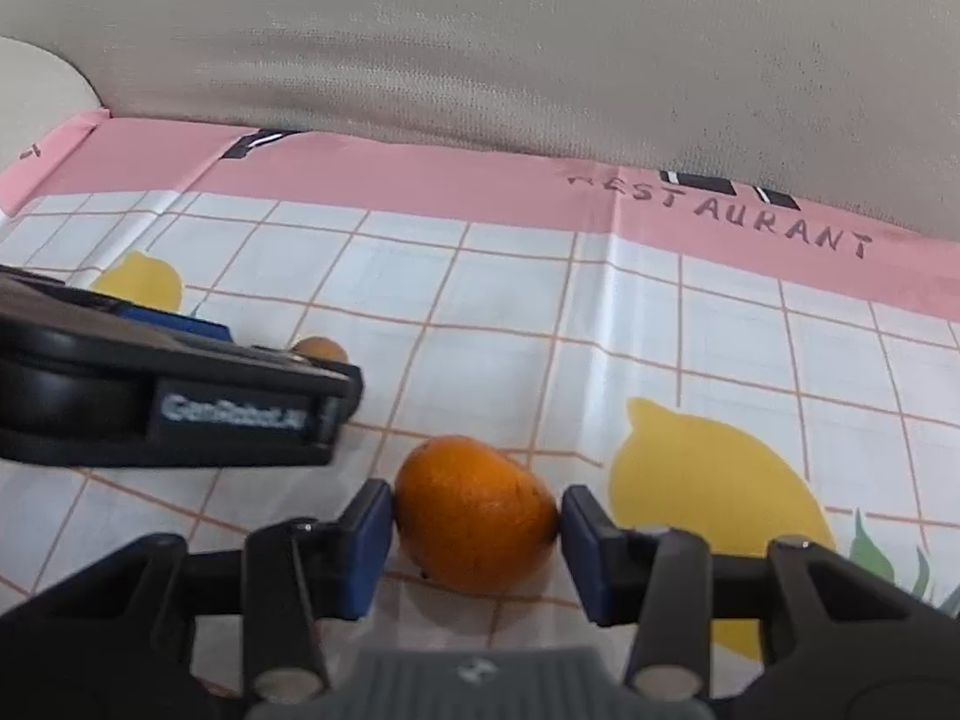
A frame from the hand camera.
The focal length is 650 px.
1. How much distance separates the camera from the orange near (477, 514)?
5.2 inches
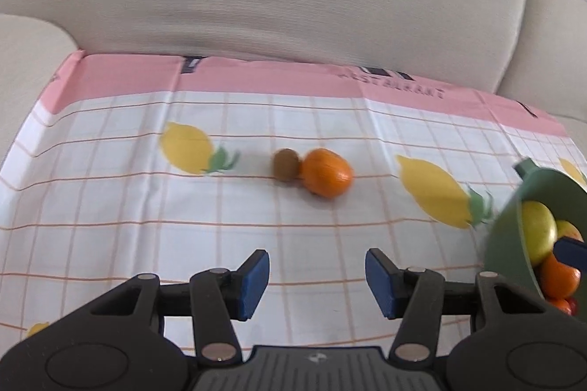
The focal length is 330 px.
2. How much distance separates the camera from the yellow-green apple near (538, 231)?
10.4 inches
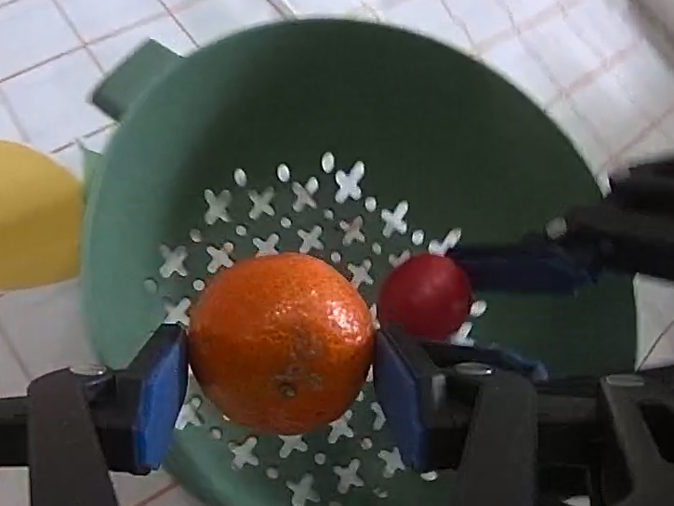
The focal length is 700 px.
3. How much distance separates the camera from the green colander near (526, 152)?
11.1 inches
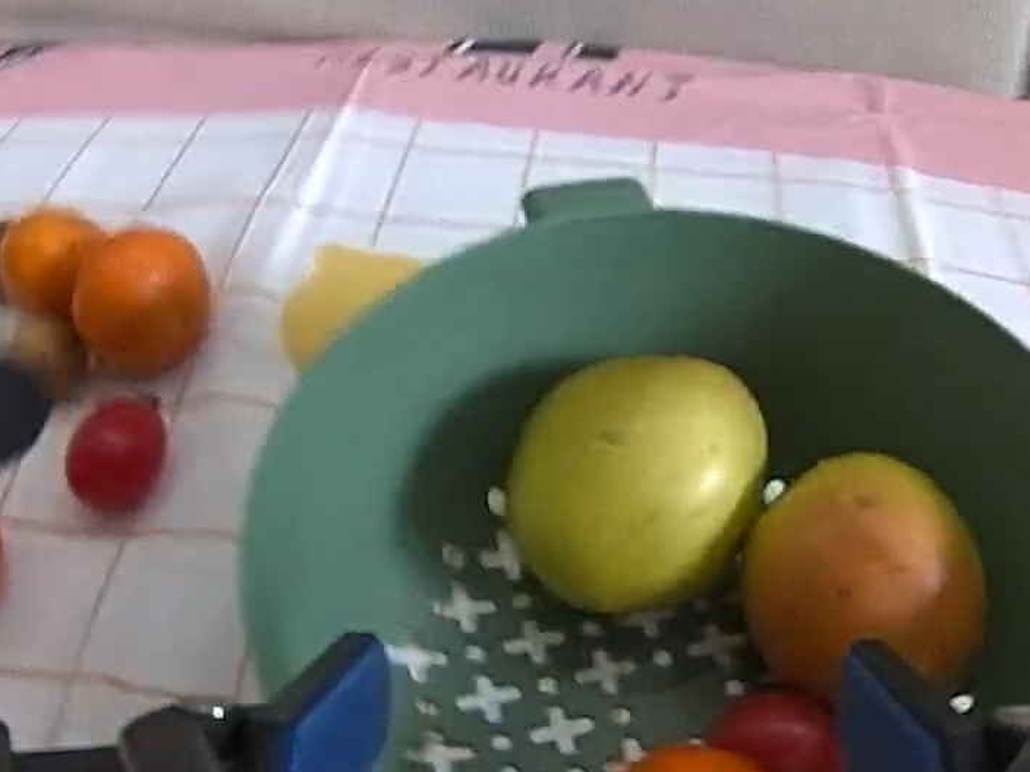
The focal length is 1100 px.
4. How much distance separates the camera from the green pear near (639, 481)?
10.2 inches
